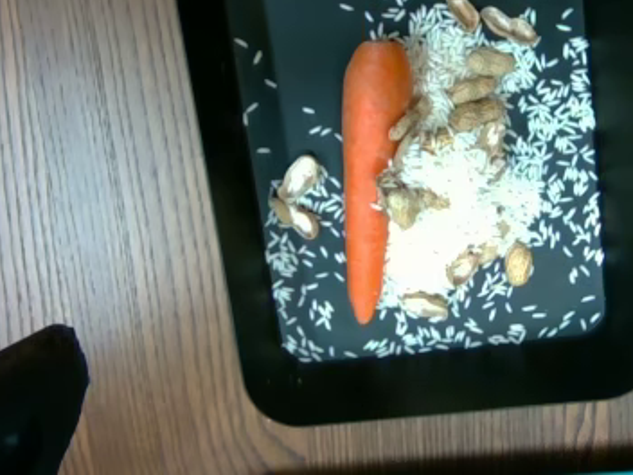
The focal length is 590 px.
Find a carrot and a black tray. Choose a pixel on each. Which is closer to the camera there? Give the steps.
Carrot: at (380, 76), depth ≈ 25.5 cm
Black tray: at (579, 367), depth ≈ 29.5 cm
Compare the depths: 25.5 < 29.5
Answer: carrot
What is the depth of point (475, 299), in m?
0.295
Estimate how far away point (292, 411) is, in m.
0.304
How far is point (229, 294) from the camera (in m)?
0.291
